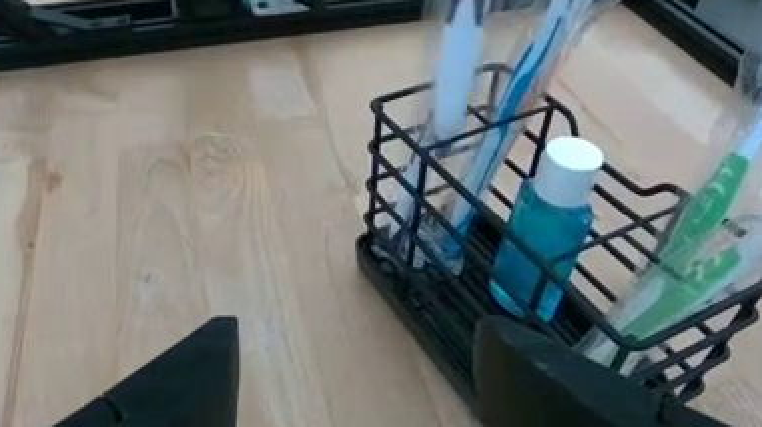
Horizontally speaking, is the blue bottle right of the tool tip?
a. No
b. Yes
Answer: b.
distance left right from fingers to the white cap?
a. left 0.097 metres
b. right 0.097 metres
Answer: b.
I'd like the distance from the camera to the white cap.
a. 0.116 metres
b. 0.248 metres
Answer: b.
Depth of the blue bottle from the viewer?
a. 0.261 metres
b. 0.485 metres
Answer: a.
